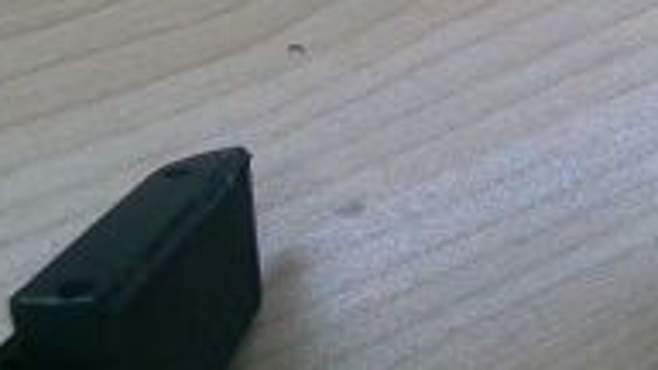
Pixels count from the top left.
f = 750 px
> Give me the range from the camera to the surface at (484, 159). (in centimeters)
11.5 centimeters.
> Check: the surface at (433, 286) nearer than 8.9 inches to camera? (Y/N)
Y
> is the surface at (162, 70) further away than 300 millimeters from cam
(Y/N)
N
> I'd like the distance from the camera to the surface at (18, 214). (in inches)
The camera is 4.8 inches from the surface at (18, 214).
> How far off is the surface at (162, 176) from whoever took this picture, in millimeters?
About 87 millimeters from the camera.
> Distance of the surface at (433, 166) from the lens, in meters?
0.115 meters or so.
